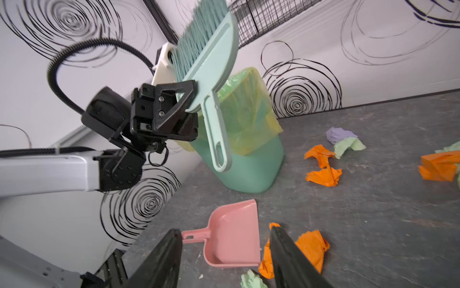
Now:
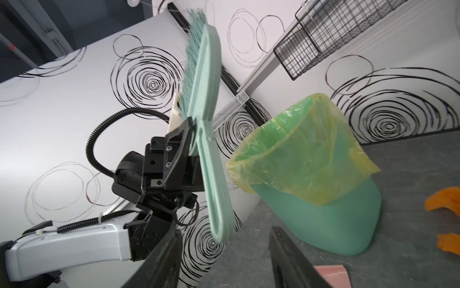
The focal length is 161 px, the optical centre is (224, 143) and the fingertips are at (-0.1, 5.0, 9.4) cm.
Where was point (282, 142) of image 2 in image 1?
[219, 103]
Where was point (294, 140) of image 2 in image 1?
[228, 102]
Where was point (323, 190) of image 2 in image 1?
[245, 143]
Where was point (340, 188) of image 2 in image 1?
[256, 142]
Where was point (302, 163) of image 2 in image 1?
[233, 122]
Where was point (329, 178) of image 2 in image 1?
[250, 135]
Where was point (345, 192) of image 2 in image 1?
[260, 146]
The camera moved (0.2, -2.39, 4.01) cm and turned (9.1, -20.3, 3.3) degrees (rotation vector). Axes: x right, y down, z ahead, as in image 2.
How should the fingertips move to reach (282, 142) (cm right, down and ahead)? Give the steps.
Match in image 1: (219, 103)
Lens distortion: small, but non-square pixels can throw off triangulation
Depth ≈ 26.2 cm
Right of the camera = (x − centre x) × depth ÷ focal length = (282 − 224) × 26.2 ÷ 161 = 9.4 cm
Down from the camera = (y − centre y) × depth ÷ focal length = (142 − 143) × 26.2 ÷ 161 = -0.2 cm
Offset = (right, down, depth) − fingertips = (9.4, -0.2, 26.2) − (-0.1, 5.0, 9.4) = (9.5, -5.2, 16.8) cm
Would the fingertips close on that exact spot? no
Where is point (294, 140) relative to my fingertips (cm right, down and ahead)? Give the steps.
Match in image 1: (228, 102)
Lens distortion: small, but non-square pixels can throw off triangulation
Depth ≈ 26.2 cm
Right of the camera = (x − centre x) × depth ÷ focal length = (294 − 224) × 26.2 ÷ 161 = 11.4 cm
Down from the camera = (y − centre y) × depth ÷ focal length = (140 − 143) × 26.2 ÷ 161 = -0.5 cm
Offset = (right, down, depth) − fingertips = (11.4, -0.5, 26.2) − (-0.1, 5.0, 9.4) = (11.5, -5.5, 16.8) cm
Would the fingertips close on that exact spot? no
